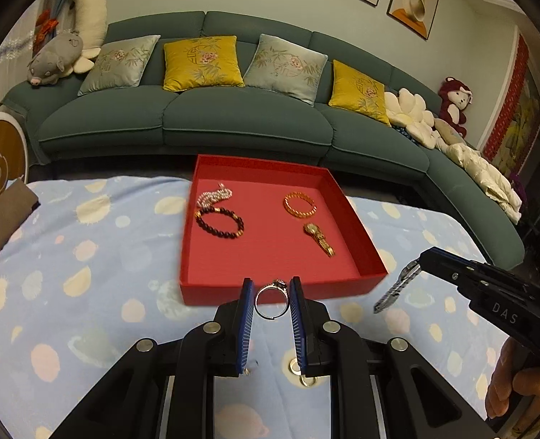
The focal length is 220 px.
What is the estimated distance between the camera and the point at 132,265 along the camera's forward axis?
23.1cm

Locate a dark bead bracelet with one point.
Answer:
[219,224]

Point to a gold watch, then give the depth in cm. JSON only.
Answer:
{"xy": [319, 237], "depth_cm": 32.5}

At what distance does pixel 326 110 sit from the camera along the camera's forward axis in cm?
104.8

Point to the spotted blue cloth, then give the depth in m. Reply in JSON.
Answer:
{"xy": [93, 276], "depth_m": 0.193}

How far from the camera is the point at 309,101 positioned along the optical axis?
1106 millimetres

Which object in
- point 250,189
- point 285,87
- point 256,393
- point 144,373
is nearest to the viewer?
point 144,373

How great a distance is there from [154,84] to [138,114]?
0.43 metres

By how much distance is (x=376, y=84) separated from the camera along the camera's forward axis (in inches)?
45.61

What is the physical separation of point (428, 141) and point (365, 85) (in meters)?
0.57

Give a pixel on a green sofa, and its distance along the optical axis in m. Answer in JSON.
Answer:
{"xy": [236, 122], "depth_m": 0.785}

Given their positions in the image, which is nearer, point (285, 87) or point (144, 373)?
point (144, 373)

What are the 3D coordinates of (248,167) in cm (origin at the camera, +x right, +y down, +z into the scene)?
(-3.7, -9.1, 38.0)

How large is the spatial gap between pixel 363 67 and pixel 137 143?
1500 mm

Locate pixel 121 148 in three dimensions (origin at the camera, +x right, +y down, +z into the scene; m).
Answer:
(-0.625, -0.305, 0.752)

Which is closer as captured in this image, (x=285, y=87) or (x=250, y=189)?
(x=250, y=189)

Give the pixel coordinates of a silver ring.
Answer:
[271, 302]

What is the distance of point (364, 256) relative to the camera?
0.962 feet

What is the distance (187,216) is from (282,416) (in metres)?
0.24

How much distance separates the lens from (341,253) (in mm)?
324

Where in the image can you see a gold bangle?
(299, 205)

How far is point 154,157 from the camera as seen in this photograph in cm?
109.1

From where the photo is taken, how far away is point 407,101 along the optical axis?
4.046 feet
